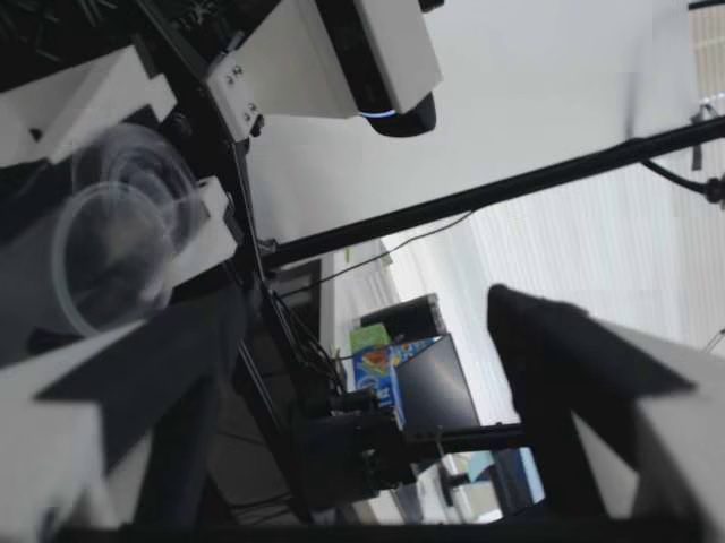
**Please compute the straight-line distance between the surface at (408,218) and the surface at (271,214).**
186 millimetres.

**The surface at (612,130) or the surface at (408,218): which one is farther away from the camera?**
The surface at (612,130).

**Is it the case that the surface at (248,371) lies farther from the camera than the surface at (340,264)? Return a boolean.**
False

**The surface at (344,152) is less than 550 millimetres from camera, true? Return a boolean.**
False

